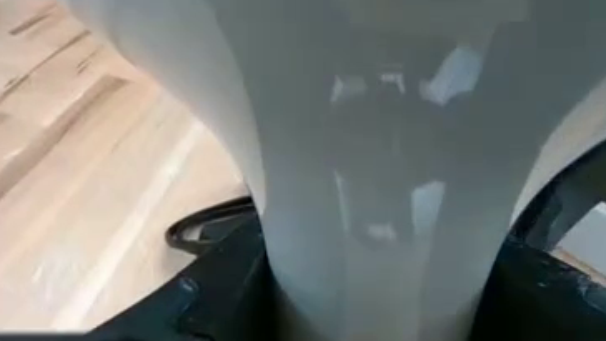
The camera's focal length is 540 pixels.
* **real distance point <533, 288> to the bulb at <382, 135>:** 0.033 meters
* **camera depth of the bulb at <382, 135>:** 0.055 meters
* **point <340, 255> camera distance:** 0.066 meters
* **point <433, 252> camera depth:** 0.065 meters
